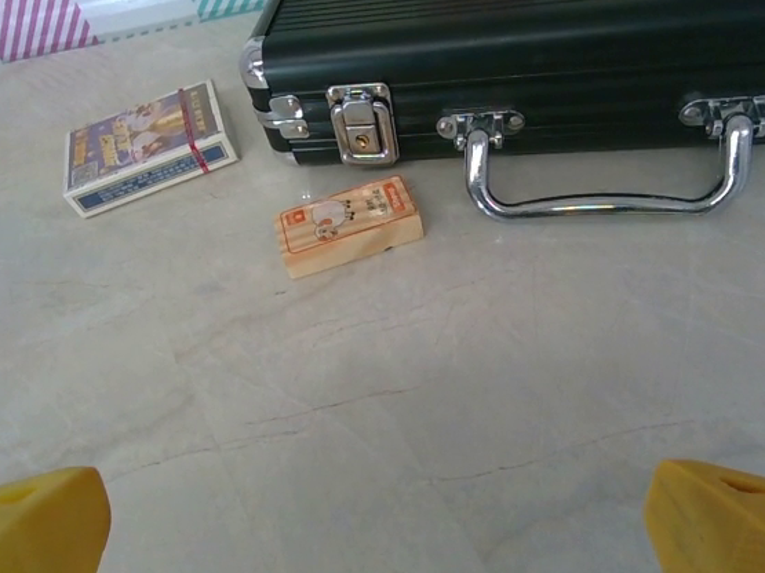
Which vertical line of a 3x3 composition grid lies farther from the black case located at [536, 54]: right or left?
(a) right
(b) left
b
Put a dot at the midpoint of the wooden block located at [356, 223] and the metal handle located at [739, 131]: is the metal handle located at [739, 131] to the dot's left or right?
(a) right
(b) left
a
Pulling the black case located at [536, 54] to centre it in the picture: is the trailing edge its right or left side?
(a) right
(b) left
a
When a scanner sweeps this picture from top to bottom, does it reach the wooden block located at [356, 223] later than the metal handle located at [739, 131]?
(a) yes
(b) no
a
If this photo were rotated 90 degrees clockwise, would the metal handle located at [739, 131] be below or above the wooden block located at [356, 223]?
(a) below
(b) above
a
